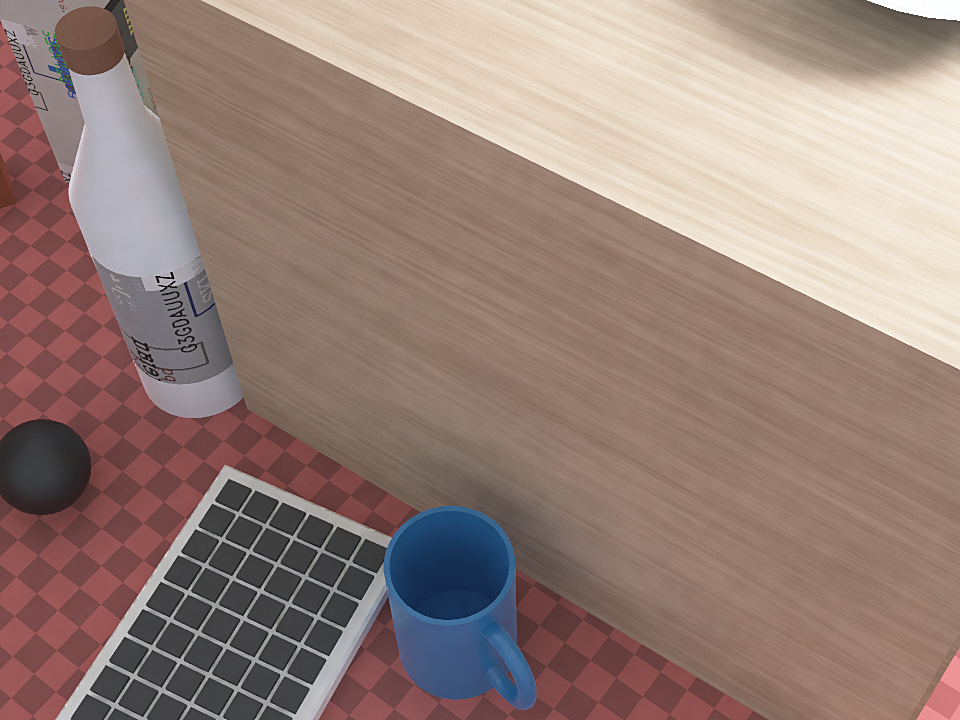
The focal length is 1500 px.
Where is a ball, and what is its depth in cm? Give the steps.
Pixel: (43, 467)
Edge pixels: (45, 419), (45, 514)
Apparent size = 514 - 419 = 95 px
Actual size ≈ 5.6 cm
Distance = focal length · actual size / apparent size = 1500 · 5.6 / 95 = 88.4 cm
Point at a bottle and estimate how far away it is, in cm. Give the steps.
Pixel: (142, 228)
Edge pixels: (81, 230), (183, 200)
Apparent size = √((183 - 81)² + (230 - 200)²) = 106 px
Actual size ≈ 6.0 cm
Distance = focal length · actual size / apparent size = 1500 · 6.0 / 106 = 84.9 cm
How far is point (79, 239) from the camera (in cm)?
104.1
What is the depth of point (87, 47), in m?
0.721
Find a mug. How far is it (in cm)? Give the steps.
Pixel: (453, 585)
Edge pixels: (393, 622), (515, 602)
Apparent size = √((515 - 393)² + (622 - 602)²) = 124 px
Actual size ≈ 6.6 cm
Distance = focal length · actual size / apparent size = 1500 · 6.6 / 124 = 79.8 cm
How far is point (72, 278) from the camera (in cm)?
102.3
